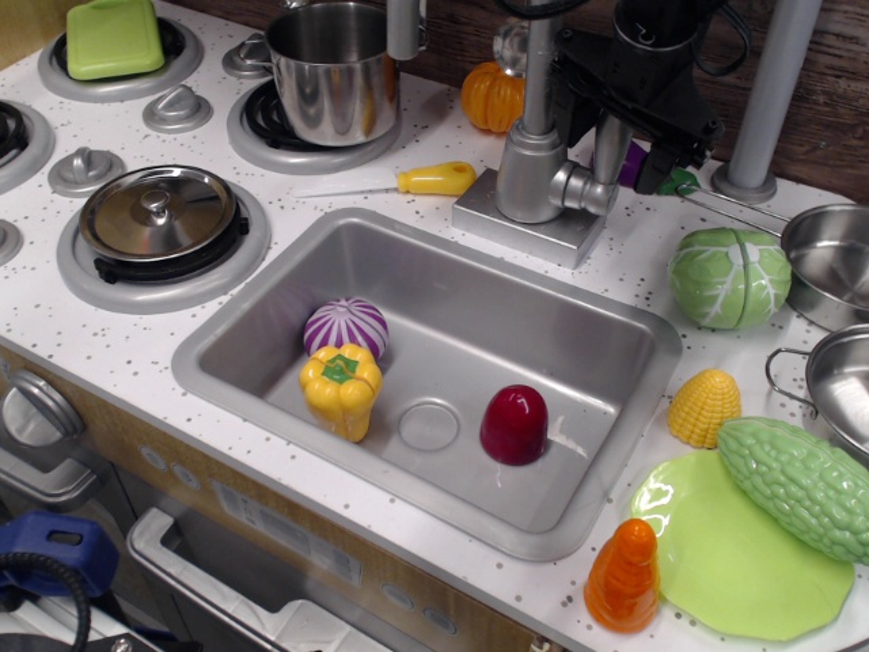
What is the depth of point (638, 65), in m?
0.40
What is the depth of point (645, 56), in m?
0.38
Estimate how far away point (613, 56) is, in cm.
41.0
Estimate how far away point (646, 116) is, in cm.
44.0
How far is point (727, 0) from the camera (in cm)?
37.2
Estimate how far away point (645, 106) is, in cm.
42.1
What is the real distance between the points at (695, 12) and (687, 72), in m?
0.07
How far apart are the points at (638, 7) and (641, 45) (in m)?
0.02
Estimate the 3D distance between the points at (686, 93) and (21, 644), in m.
0.38
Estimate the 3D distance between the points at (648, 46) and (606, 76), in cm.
4.8
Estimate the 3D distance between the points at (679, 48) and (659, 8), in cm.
2.4
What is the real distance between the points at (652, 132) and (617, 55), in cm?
5.4
